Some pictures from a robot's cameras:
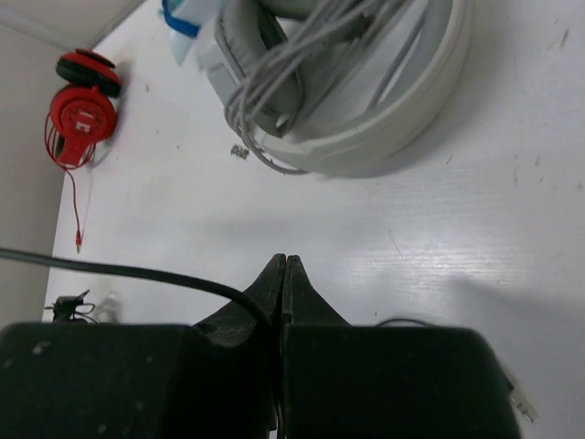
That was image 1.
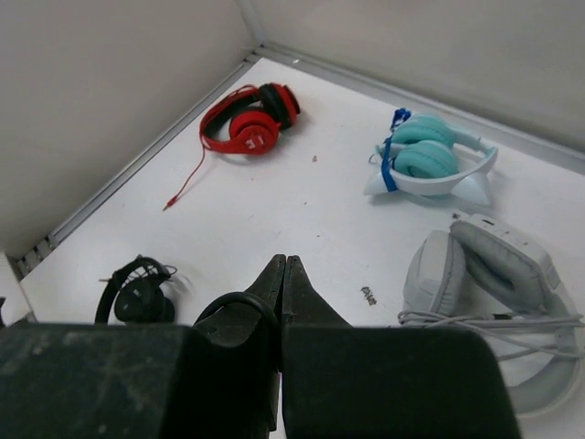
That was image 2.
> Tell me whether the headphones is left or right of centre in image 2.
right
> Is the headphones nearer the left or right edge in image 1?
left
